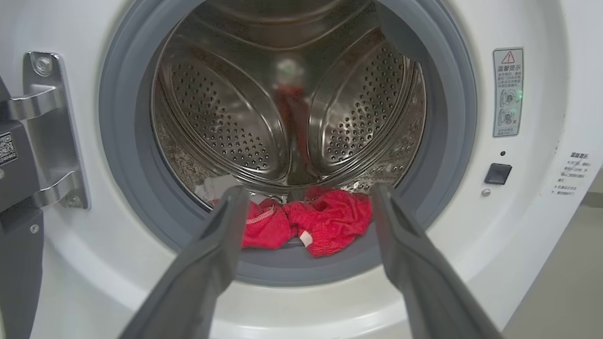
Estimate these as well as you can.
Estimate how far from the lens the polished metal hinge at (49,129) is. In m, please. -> roughly 0.25 m
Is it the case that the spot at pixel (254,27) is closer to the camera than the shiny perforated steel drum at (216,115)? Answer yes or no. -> yes
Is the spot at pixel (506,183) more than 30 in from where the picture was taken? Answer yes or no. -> no
